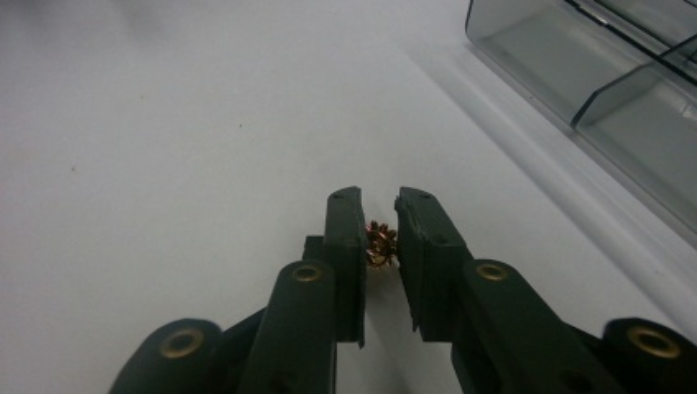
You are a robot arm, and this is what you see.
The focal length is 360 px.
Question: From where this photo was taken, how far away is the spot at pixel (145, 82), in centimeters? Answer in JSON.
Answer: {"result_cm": 16.6}

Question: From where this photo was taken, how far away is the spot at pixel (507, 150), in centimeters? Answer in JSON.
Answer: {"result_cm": 13.6}

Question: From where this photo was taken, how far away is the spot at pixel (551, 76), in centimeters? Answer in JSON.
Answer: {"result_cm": 14.7}

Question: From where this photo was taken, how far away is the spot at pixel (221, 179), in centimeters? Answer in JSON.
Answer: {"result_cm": 13.8}

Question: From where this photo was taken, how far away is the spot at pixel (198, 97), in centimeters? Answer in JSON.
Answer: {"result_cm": 15.9}

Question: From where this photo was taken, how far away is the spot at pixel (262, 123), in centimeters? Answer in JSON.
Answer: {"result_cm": 15.0}

